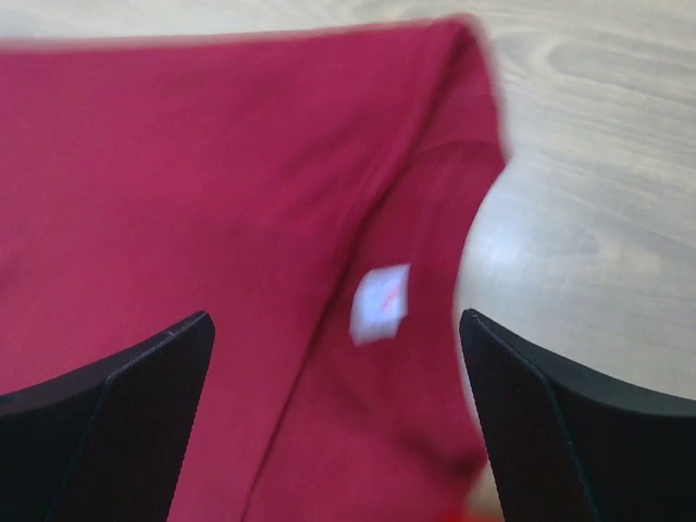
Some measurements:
what's the real distance point (474, 45) to point (271, 42)
91 millimeters
Point (474, 45) is how far from the camera?
185 millimeters
Looking at this photo, is point (271, 42) farther from the camera than point (129, 369)?
yes
